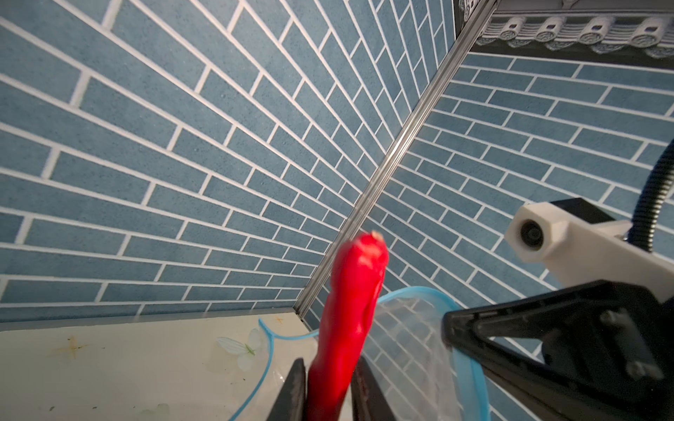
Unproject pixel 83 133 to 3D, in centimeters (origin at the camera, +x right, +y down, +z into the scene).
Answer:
(-26.4, -9.8, 25.5)

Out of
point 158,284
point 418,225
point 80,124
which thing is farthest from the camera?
point 418,225

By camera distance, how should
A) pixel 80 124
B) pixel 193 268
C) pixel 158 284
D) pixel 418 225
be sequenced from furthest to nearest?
pixel 418 225, pixel 193 268, pixel 158 284, pixel 80 124

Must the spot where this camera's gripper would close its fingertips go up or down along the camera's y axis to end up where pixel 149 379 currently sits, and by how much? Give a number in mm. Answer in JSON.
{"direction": "down", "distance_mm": 138}

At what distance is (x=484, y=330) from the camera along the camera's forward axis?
0.405 ft

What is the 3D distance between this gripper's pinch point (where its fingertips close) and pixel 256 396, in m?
0.384

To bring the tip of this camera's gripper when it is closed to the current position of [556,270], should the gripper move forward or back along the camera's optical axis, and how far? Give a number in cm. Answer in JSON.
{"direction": "forward", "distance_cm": 6.6}

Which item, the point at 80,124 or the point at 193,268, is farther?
the point at 193,268

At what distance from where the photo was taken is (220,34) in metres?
0.294

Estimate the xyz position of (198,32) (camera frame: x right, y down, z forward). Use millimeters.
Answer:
(-153, -219, 279)

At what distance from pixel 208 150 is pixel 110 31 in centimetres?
14.3

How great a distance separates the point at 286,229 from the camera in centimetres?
55.0

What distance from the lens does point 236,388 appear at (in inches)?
15.11

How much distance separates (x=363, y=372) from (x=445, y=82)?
2.527 feet

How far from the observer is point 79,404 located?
0.846ft

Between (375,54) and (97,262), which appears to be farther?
(375,54)

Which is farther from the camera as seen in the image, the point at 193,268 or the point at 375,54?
the point at 375,54

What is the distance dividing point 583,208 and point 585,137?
0.489 metres

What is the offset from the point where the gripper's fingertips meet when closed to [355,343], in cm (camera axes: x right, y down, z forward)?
(1.0, -1.7, -1.9)

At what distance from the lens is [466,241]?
21.75 inches

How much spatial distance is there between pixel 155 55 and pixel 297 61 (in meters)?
0.195

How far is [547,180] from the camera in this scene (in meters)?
0.491

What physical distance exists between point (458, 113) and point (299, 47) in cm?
46.3

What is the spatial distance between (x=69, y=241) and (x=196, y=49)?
26.9 cm

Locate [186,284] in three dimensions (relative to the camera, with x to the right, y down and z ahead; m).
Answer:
(-0.263, 0.095, 0.441)

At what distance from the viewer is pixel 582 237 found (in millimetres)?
143

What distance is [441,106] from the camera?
64.9 centimetres
